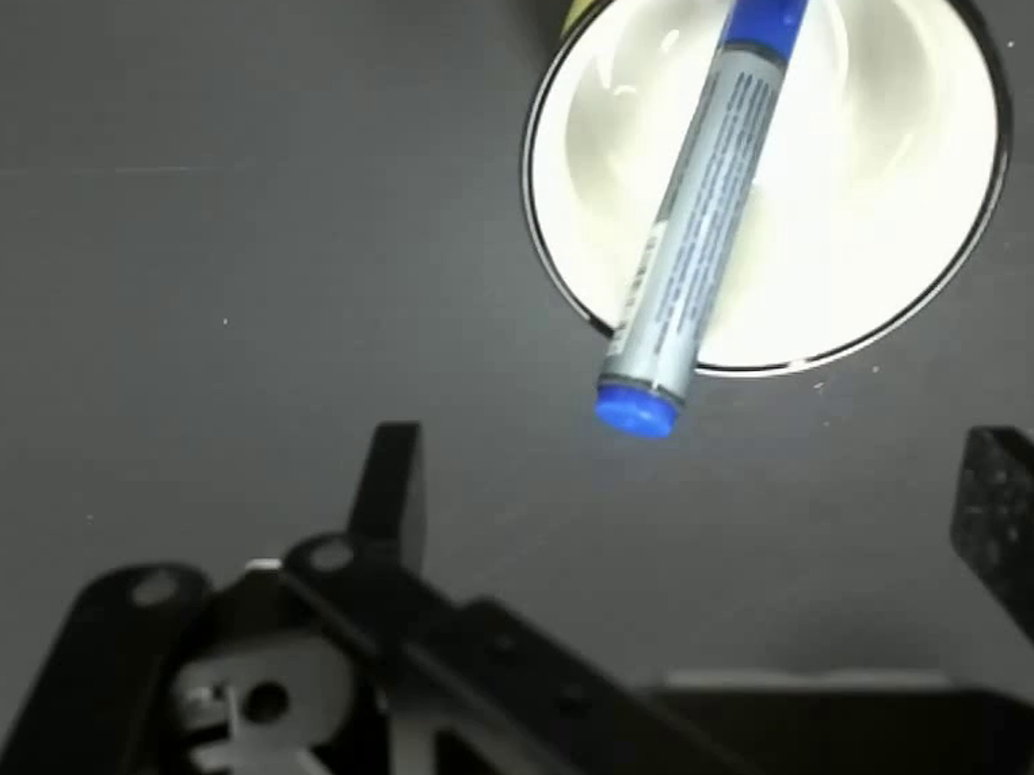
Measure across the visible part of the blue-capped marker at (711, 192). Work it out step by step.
Real span ≈ 1.6 cm
Edges: (670, 180), (744, 203)
Span in pixels = sqrt((744 - 670)^2 + (203 - 180)^2) = 77 px
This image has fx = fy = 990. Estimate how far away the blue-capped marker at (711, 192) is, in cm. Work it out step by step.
Depth = focal length * real span / span in pixels = 990 * 1.6 / 77 = 20.6 cm
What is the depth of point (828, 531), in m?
0.357
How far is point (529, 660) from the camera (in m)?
0.090
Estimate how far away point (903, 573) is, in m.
0.365
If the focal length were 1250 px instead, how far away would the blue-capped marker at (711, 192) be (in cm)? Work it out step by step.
Depth = focal length * real span / span in pixels = 1250 * 1.6 / 77 = 26.0 cm
